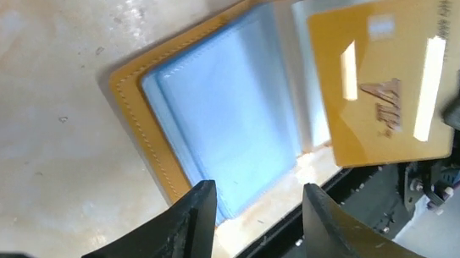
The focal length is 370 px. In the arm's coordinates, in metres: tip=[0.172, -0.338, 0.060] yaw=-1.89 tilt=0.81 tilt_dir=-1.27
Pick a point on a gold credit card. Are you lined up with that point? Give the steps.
Gold credit card: pixel (389, 41)
Spot straight below the gripper: (206, 160)
Gap right in the image: about 0.045 m
Gap up in the image: about 0.059 m
Image right, in the arm's axes = (cos(yaw), sin(yaw)) = (cos(-1.89), sin(-1.89)) = (-0.314, -0.949)
Image up, in the arm's axes = (-sin(yaw), cos(yaw)) = (0.949, -0.314)
Move = gap right * image right + gap up * image up = 0.045 * (-0.314, -0.949) + 0.059 * (0.949, -0.314) = (0.042, -0.061) m
Goal = tip + move = (0.172, -0.338) + (0.042, -0.061) = (0.214, -0.399) m
Length of the move = sqrt(0.042^2 + (-0.061)^2) = 0.074 m
Lined up (within 0.02 m)? 0.074 >= 0.02, so no
